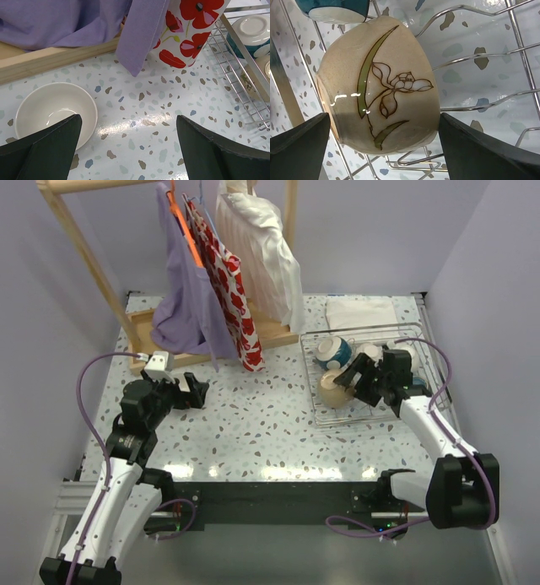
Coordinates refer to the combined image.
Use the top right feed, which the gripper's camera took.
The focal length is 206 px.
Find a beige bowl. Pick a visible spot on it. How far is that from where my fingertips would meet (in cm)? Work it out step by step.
Where the fingertips would meet: at (382, 117), depth ≈ 14.9 cm
Beige bowl: at (380, 88), depth ≈ 12.2 cm
Forward = object depth - fingertip depth = 12.2 - 14.9 = -2.7 cm
Right of the fingertips ≈ -0.1 cm
Down from the fingertips ≈ -2.1 cm
Straight-line distance = √(forward² + right² + down²) = √((-2.7)² + (-0.1)² + (-2.1)²) = 3.4 cm
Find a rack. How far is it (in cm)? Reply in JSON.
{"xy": [292, 100], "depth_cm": 20.3}
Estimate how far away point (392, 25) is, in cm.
13.8
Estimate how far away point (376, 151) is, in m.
0.139
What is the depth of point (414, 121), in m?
0.129
